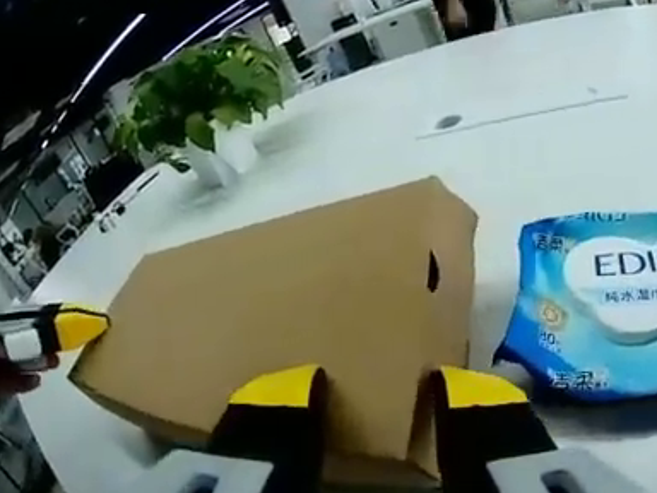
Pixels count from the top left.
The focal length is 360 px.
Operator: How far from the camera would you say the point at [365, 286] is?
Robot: Around 145 mm.
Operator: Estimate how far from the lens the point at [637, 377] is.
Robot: Around 103 mm.
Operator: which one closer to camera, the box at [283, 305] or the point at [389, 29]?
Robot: The box at [283, 305].
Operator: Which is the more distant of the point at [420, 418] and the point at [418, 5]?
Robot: The point at [418, 5].
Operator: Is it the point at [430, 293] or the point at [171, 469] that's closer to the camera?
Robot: The point at [171, 469].
